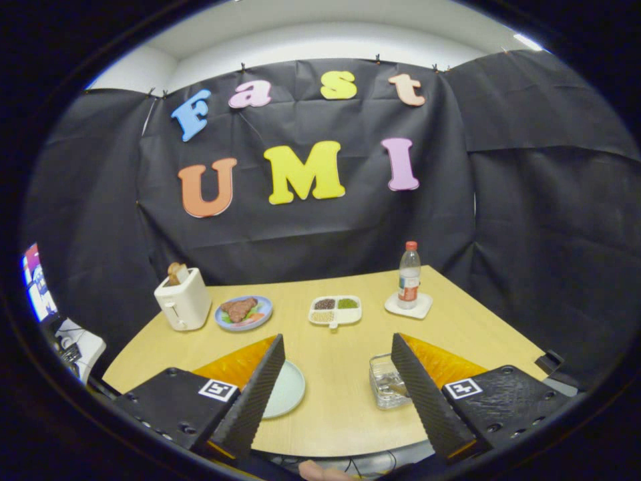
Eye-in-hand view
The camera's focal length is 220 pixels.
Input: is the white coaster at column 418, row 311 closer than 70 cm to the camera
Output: Yes
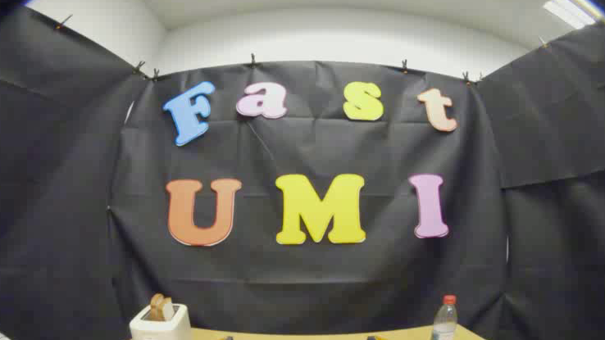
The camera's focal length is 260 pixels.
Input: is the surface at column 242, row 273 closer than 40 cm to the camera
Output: No
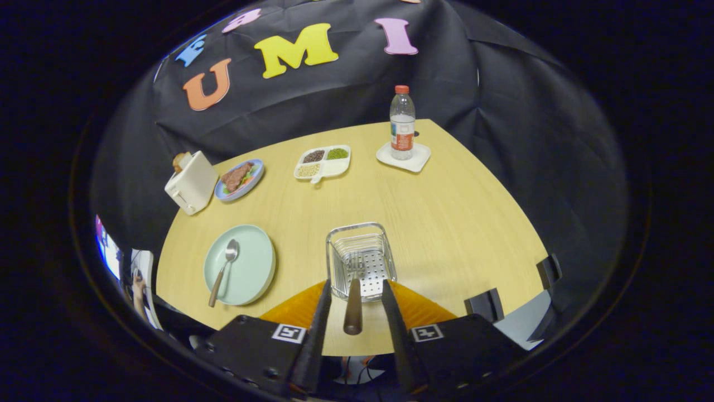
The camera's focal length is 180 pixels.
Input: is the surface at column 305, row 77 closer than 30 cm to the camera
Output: No
